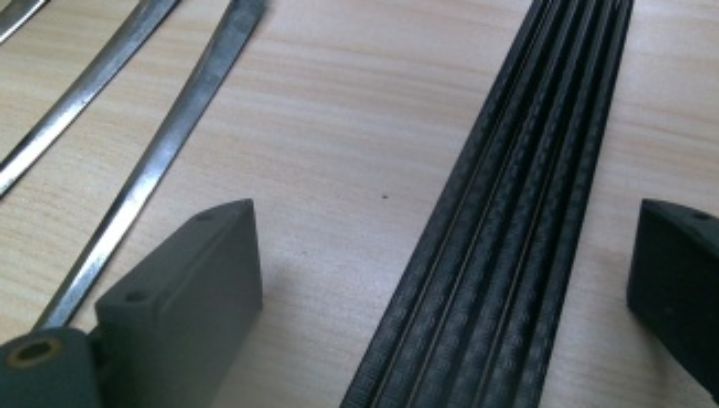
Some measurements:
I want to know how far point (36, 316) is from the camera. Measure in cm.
10.8
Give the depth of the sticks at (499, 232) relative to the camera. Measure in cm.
10.3
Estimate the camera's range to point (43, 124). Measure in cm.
13.4
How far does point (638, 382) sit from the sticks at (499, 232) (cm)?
4.0
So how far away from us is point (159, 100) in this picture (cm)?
13.4
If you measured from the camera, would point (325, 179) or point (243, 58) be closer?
point (325, 179)
